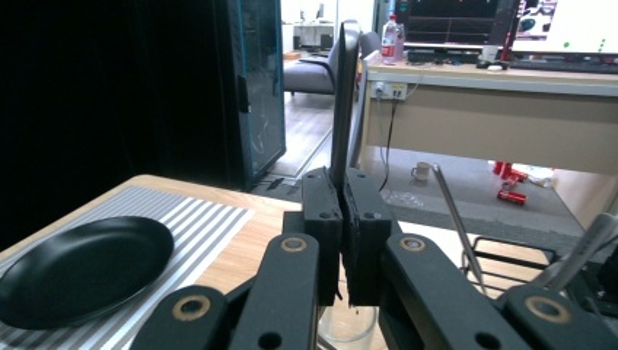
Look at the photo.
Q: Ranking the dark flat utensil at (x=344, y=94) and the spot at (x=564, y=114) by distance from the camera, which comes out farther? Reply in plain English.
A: That's the spot at (x=564, y=114).
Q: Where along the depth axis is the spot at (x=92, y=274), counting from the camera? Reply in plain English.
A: Roughly 44 cm.
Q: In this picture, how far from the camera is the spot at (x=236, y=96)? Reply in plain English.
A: That's 153 cm.
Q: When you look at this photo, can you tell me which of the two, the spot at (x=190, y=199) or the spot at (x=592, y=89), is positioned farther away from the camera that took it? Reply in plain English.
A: The spot at (x=592, y=89), by depth.
